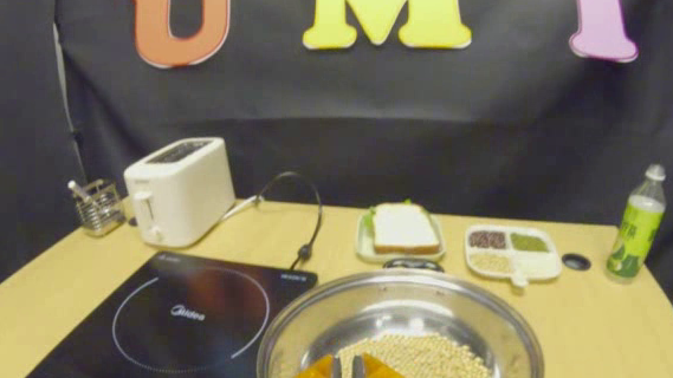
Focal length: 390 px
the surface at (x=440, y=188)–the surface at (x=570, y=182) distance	31.9cm.
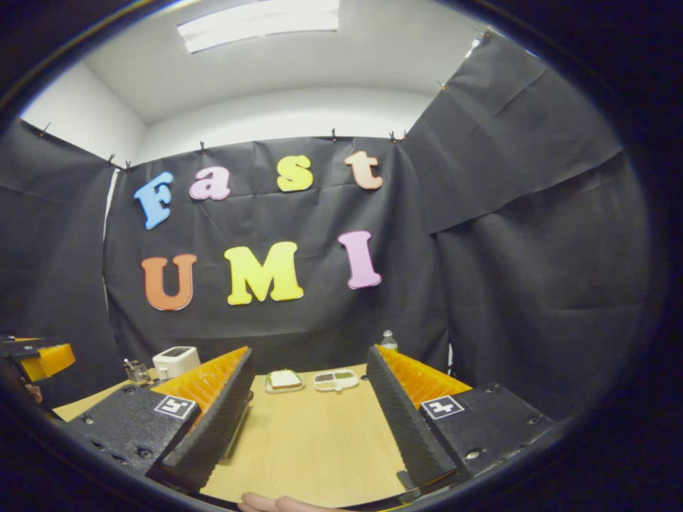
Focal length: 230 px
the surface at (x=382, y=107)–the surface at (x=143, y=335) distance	272.5cm.
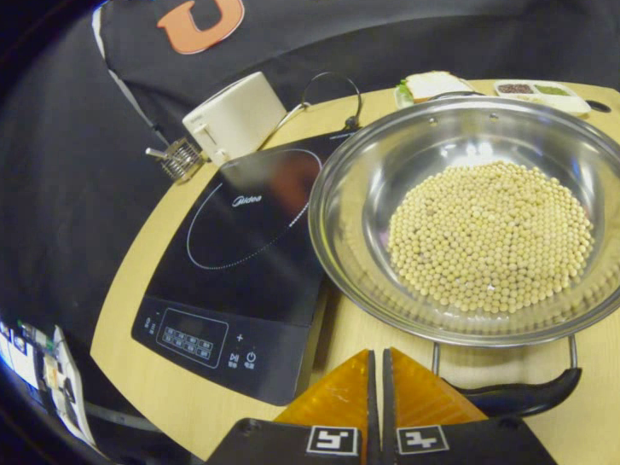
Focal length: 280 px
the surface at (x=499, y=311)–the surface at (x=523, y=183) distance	14.9cm.
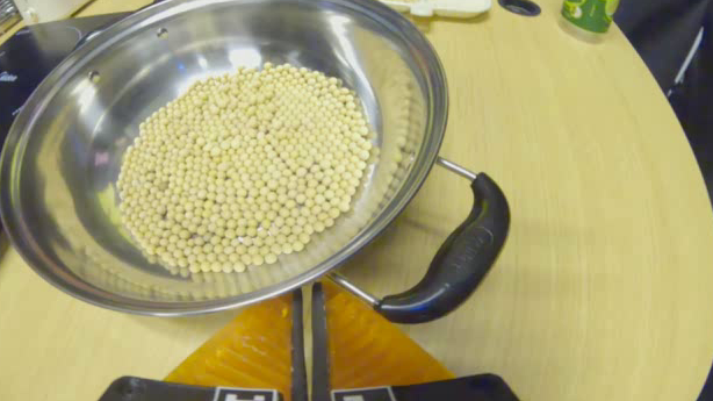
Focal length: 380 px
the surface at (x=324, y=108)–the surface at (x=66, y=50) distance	29.8cm.
